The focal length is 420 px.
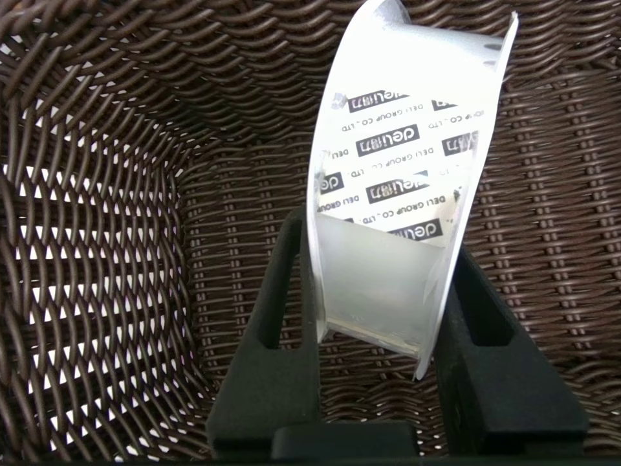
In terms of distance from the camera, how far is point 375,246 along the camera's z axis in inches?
3.59

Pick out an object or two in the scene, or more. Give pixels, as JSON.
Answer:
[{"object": "white band", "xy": [396, 194]}]

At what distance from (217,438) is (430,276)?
0.052m

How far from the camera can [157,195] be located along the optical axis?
21.8cm

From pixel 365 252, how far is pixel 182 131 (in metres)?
0.153

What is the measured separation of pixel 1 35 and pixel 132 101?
4.9 cm

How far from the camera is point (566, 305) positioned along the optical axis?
17.3 centimetres

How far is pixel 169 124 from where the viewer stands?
20.8 centimetres

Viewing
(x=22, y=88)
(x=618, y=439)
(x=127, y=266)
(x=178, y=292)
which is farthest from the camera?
(x=178, y=292)

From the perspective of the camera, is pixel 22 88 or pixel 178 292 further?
pixel 178 292

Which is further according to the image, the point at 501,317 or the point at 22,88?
the point at 22,88

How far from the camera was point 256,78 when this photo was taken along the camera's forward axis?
177mm

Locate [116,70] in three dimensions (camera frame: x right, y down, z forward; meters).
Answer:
(-0.077, -0.064, 0.169)

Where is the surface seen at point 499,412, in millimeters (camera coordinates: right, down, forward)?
(30, 29, 64)

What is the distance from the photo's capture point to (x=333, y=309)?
0.102 meters

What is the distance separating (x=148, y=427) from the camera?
0.585ft

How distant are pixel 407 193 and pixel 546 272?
0.406 ft

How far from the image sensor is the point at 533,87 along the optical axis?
0.187 meters
